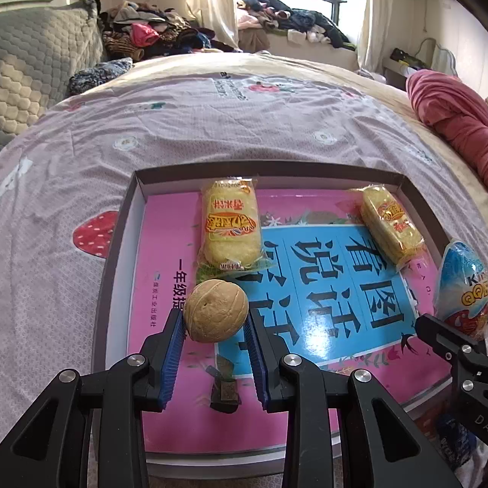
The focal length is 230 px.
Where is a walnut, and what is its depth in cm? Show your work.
Pixel: (216, 311)
Endpoints: (183, 316), (248, 304)
Apparent span = √((248 - 183)² + (316 - 304)²) = 66 px
Actual span ≈ 3.2 cm
Depth = focal length · actual span / apparent span = 230 · 3.2 / 66 = 11.2 cm
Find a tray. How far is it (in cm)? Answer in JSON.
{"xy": [130, 208], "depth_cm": 18.2}
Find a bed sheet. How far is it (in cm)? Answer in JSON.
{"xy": [31, 230], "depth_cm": 19.9}
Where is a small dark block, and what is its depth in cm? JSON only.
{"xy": [225, 393], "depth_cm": 12.4}
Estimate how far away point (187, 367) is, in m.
0.133
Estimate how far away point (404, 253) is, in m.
0.151
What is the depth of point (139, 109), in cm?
34.3
